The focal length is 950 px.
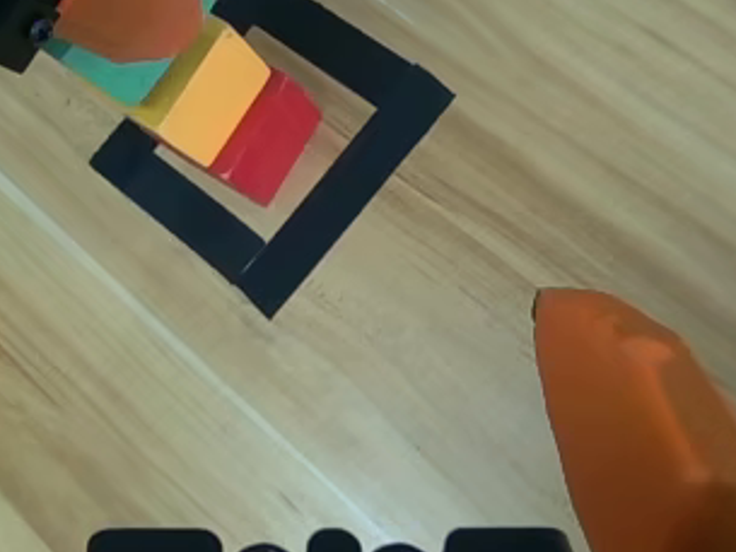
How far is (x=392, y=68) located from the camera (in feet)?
1.13

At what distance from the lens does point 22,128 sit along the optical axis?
376 millimetres

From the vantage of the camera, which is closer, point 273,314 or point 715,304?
point 715,304

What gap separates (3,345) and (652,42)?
261 mm

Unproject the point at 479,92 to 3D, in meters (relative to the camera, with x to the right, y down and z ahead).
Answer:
(0.037, -0.063, 0.336)

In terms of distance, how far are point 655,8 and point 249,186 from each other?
14.7cm

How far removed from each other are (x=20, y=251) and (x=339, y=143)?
136 mm

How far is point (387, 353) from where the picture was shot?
0.33 meters

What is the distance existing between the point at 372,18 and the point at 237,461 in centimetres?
16.8

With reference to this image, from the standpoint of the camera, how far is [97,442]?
0.34 metres

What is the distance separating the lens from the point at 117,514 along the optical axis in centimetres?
33.6

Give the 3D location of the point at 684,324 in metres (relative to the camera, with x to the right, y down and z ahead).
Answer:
(0.096, 0.015, 0.307)

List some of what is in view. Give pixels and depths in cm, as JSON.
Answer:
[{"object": "red cube", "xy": [276, 131], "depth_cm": 32.1}, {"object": "yellow cube", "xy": [211, 92], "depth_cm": 28.2}, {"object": "black tape rectangular block", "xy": [384, 167], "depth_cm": 33.8}]

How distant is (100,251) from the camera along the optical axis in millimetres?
358

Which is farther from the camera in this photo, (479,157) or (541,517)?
(479,157)

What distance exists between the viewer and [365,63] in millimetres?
348

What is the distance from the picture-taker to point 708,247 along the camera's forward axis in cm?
31.0

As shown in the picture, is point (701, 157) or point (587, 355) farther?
point (701, 157)
